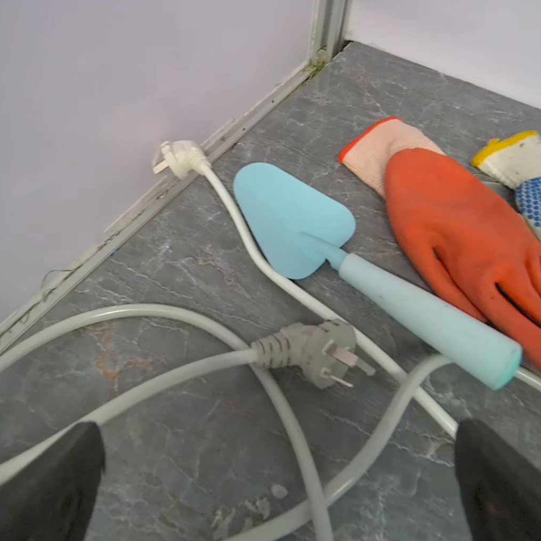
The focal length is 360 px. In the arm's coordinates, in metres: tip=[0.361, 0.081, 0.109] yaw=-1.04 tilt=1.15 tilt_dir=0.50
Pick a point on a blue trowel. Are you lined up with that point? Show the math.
Blue trowel: at (284, 225)
Where the gripper would land if lowered straight down: (256, 495)
Error right in the picture ≈ 0.017 m
Error up in the picture ≈ 0.143 m
Picture right, in the arm's axes = (cos(yaw), sin(yaw)) = (cos(-1.04), sin(-1.04)) = (0.506, -0.862)
Picture up, in the arm's axes = (-sin(yaw), cos(yaw)) = (0.862, 0.506)
Move = error right · picture right + error up · picture up = 0.017 · (0.506, -0.862) + 0.143 · (0.862, 0.506) = (0.132, 0.058) m
Target = tip + move = (0.361, 0.081) + (0.132, 0.058) = (0.493, 0.139) m
Length of the move = √(0.132² + 0.058²) = 0.144 m
Lined up (within 0.02 m)? 0.144 ≥ 0.02, so no
